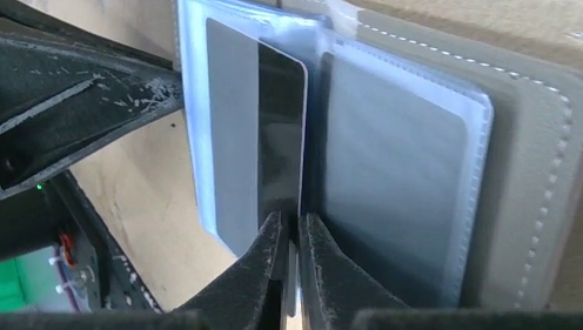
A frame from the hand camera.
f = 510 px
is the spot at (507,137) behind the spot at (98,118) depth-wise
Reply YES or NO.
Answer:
NO
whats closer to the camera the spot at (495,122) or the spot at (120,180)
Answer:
the spot at (495,122)
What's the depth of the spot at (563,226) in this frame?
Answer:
approximately 3.5 inches
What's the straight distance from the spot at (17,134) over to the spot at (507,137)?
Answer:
approximately 6.8 inches
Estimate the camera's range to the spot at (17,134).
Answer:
approximately 7.5 inches
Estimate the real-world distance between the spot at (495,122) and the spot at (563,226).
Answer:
approximately 0.9 inches
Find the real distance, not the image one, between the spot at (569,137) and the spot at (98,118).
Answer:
approximately 6.4 inches
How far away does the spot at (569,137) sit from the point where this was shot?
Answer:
approximately 3.3 inches
